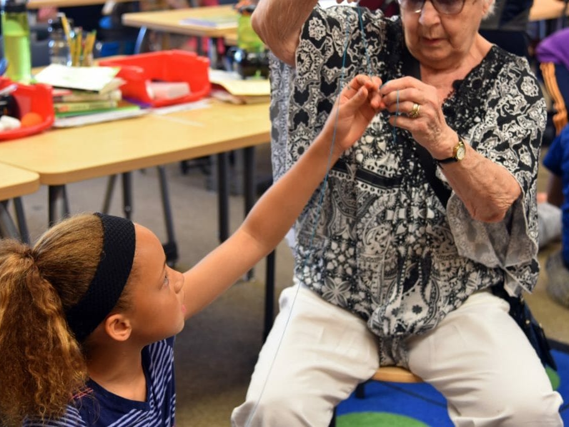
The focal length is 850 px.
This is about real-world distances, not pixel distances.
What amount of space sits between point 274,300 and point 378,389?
0.58m

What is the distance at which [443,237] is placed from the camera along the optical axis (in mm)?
1868

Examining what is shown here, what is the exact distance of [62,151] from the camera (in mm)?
2182

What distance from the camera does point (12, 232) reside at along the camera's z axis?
2.02 meters

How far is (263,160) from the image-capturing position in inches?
203

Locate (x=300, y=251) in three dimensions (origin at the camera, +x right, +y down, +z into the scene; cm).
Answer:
(4, 9, 197)

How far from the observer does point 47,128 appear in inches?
94.6

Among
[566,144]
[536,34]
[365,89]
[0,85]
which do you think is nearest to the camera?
[365,89]

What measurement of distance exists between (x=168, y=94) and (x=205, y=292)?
128 centimetres

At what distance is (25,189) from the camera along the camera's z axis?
6.35 feet

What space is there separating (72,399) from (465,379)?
868mm

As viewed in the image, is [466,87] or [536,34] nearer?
[466,87]

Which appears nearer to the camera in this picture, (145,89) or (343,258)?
(343,258)

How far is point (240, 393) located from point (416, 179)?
1.12 m

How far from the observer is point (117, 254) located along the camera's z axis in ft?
4.36

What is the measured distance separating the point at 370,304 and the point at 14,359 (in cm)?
88

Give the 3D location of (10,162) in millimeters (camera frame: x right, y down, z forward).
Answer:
(-675, -125, 2092)

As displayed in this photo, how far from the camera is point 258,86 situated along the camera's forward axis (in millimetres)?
2822

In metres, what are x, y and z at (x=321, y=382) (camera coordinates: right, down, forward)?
(0.08, 0.36, 1.79)

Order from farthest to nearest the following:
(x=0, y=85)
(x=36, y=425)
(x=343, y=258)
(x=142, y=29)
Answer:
(x=142, y=29)
(x=0, y=85)
(x=343, y=258)
(x=36, y=425)

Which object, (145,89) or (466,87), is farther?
(145,89)

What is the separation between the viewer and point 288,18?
1.83m

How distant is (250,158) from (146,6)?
11.5 feet
